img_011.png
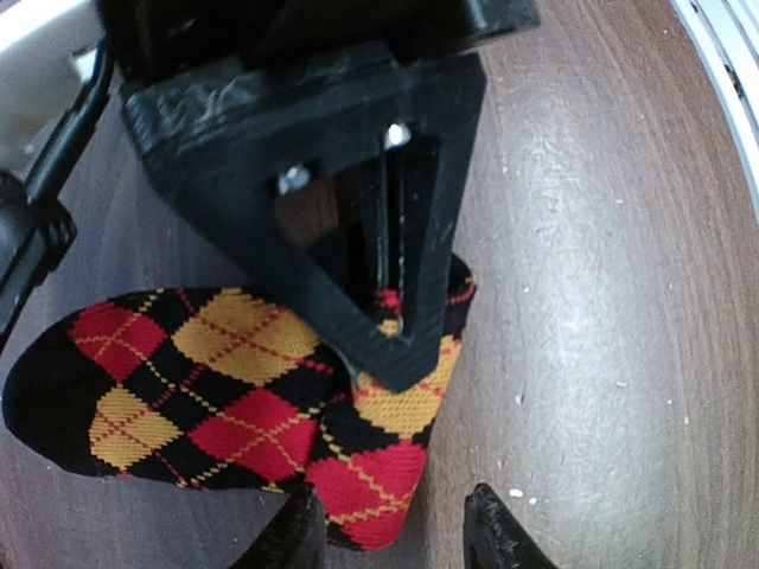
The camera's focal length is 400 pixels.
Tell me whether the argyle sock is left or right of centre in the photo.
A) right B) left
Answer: B)
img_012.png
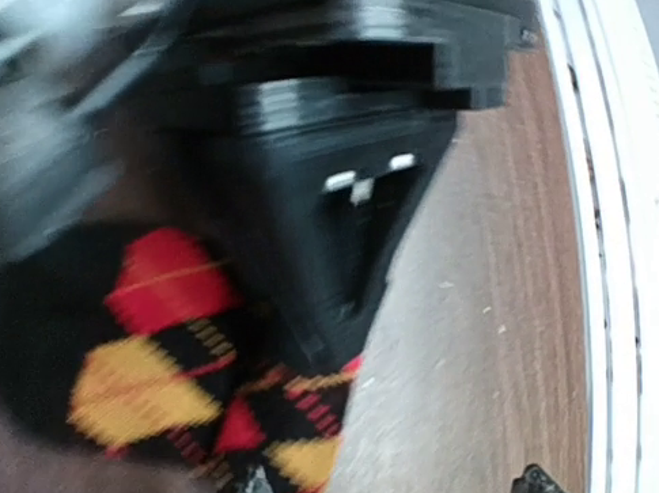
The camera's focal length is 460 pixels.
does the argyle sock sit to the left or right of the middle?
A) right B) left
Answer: B)
